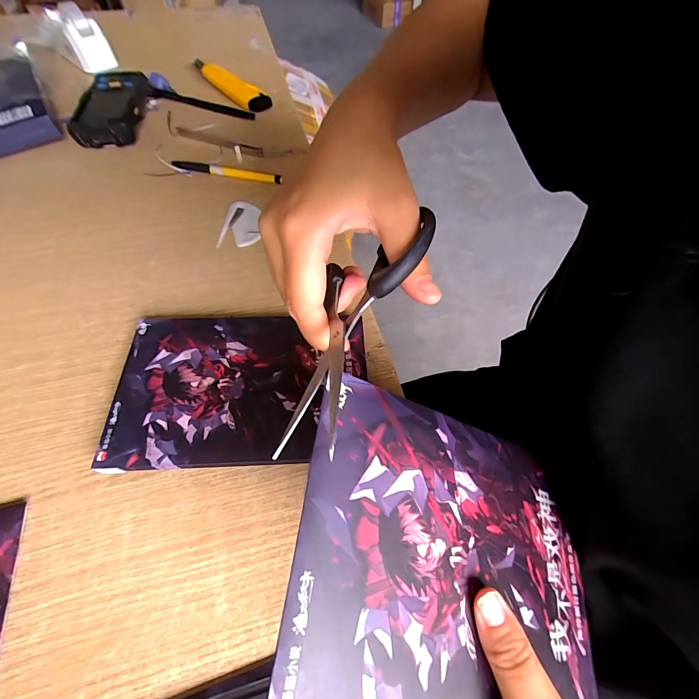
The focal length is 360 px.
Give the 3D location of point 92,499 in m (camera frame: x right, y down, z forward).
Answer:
(-0.172, 0.100, 0.242)

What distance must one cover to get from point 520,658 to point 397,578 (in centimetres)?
6.0

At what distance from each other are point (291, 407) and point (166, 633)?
14.6 cm

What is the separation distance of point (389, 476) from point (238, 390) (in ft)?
0.504

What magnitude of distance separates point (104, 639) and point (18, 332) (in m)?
0.254

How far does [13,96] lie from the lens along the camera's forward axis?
0.449 metres

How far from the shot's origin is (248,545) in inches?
9.12

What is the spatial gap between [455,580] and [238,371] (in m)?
0.197

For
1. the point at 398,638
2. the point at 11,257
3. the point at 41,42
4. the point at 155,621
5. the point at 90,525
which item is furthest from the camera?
the point at 41,42

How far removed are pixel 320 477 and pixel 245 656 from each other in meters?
0.146

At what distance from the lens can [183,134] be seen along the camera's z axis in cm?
48.8

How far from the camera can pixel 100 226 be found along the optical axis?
388 millimetres

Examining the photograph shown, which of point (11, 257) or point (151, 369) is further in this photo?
point (11, 257)

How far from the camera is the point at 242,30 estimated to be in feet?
2.425

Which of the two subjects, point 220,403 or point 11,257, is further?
point 11,257

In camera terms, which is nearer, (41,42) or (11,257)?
(11,257)

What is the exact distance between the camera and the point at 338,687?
4.58 inches

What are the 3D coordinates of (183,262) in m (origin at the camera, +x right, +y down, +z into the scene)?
(-0.167, -0.087, 0.363)

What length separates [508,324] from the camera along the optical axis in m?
1.282

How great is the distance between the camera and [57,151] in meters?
0.457

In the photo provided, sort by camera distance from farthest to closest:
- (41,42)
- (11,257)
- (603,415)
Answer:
(41,42), (11,257), (603,415)

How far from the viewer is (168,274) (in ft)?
1.163

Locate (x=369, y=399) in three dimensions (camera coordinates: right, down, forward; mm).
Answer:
(9, 22, 163)
